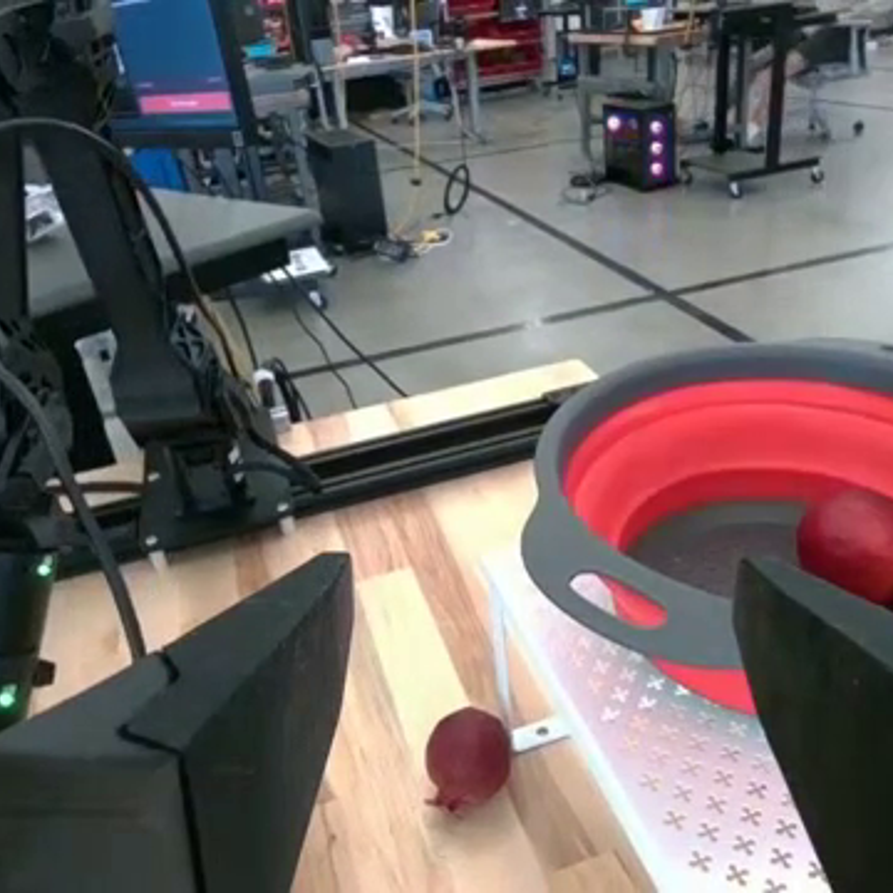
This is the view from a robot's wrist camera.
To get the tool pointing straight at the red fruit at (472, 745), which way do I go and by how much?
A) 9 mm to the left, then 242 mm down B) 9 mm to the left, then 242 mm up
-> A
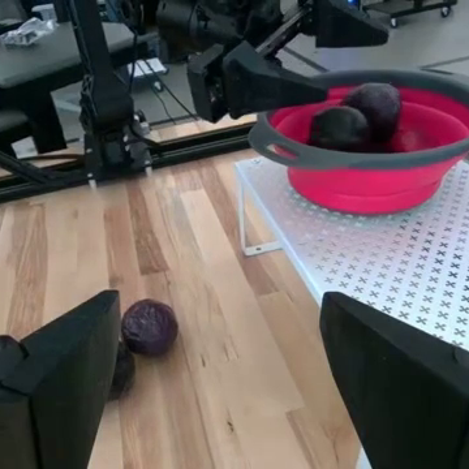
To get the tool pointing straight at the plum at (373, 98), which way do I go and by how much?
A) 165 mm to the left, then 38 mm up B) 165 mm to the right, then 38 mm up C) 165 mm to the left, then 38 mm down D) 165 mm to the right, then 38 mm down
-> B
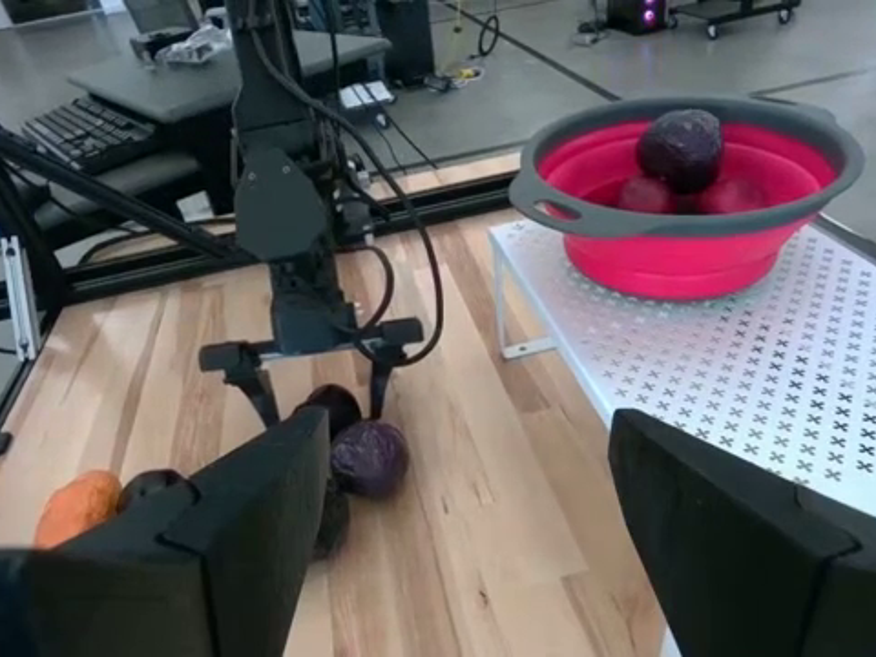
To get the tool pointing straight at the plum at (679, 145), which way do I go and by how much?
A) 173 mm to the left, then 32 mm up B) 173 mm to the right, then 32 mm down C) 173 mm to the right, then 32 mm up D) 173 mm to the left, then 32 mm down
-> C
